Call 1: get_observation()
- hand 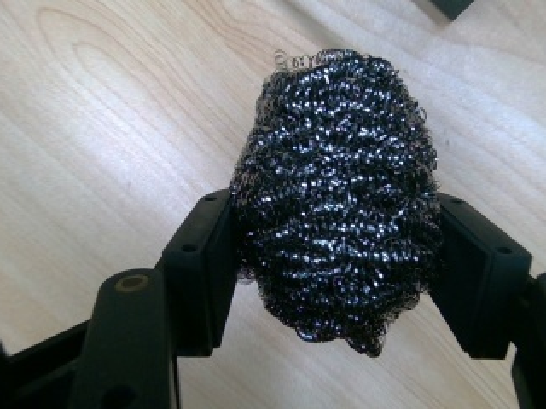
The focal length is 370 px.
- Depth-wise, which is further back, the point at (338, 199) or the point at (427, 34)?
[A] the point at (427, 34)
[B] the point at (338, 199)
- [A]
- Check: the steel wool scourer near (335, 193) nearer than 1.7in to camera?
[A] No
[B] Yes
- [A]
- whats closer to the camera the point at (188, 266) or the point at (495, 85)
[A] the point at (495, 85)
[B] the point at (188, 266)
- [B]
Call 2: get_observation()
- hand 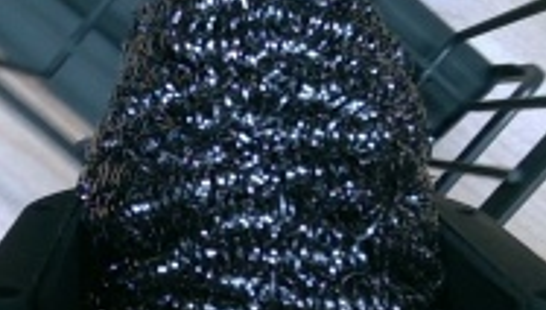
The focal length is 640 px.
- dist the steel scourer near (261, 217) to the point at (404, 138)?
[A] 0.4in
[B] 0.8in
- [B]
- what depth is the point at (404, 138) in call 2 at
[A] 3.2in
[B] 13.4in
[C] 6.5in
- [A]
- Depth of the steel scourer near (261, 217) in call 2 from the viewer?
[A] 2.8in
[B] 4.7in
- [A]
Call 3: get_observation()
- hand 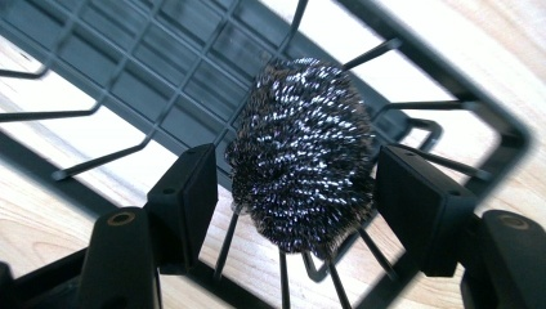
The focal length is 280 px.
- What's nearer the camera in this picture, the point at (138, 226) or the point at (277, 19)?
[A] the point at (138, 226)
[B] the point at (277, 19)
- [A]
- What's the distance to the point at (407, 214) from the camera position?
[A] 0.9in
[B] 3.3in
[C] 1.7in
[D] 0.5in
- [B]
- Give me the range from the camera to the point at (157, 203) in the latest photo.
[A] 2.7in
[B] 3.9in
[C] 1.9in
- [A]
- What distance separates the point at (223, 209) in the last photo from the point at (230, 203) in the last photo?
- 0.3in
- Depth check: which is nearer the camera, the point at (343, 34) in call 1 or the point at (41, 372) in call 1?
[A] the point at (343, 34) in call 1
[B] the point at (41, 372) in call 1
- [B]
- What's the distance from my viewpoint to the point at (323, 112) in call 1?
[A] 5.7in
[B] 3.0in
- [B]
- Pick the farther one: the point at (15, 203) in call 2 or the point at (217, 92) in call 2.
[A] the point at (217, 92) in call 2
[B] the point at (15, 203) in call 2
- [B]
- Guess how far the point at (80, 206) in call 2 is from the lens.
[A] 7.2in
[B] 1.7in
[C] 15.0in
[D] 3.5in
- [D]
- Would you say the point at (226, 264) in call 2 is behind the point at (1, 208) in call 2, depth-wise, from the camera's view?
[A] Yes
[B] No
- [B]
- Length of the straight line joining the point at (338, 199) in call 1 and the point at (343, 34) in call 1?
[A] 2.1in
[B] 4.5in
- [B]
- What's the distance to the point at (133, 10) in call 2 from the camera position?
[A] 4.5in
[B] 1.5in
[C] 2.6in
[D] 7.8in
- [D]
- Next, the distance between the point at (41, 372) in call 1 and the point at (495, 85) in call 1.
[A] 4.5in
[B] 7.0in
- [B]
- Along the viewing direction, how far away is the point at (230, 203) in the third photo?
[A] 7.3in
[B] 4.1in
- [A]
